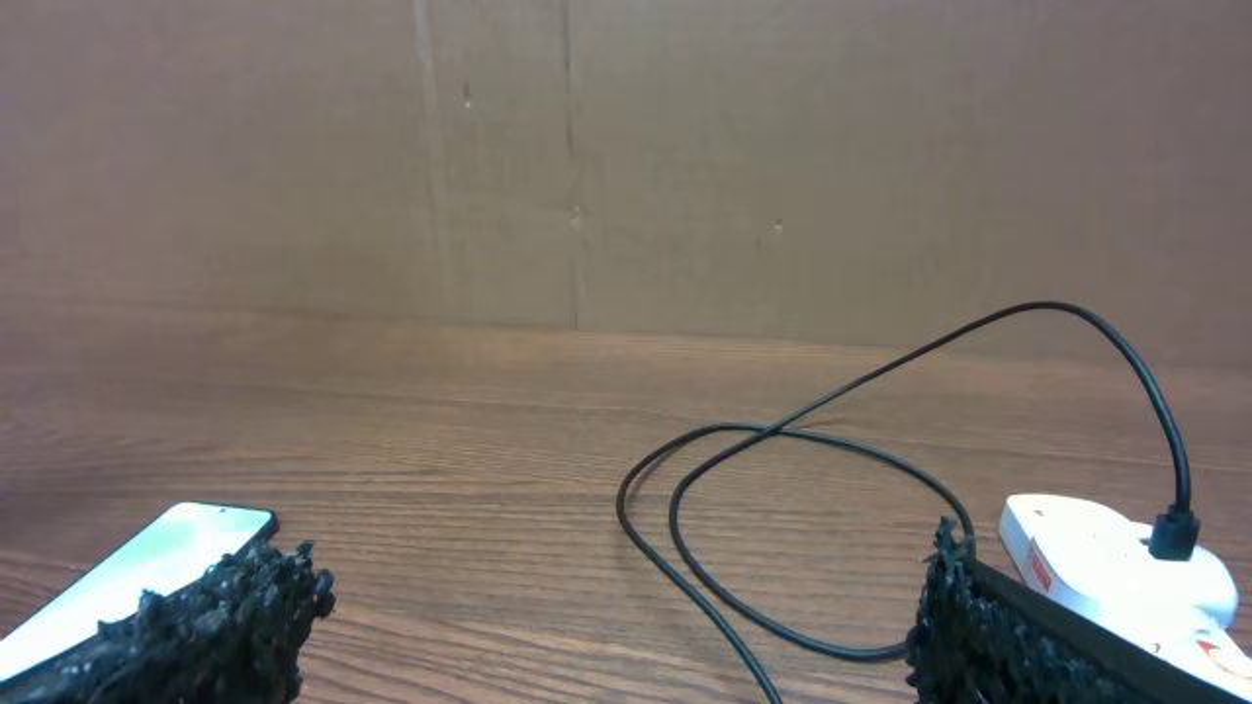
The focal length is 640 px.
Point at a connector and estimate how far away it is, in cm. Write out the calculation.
Position in the image: (1176, 530)
Endpoints: (1167, 559), (1182, 510)
Size in pixels = √((1182 - 1167)² + (559 - 510)²) = 51 px
Actual size ≈ 2.2 cm
Depth = focal length · actual size / size in pixels = 640 · 2.2 / 51 = 27.6 cm
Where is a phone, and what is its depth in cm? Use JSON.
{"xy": [202, 530], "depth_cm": 37.4}
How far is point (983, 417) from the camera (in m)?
0.489
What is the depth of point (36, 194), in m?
0.727
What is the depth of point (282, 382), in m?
0.567
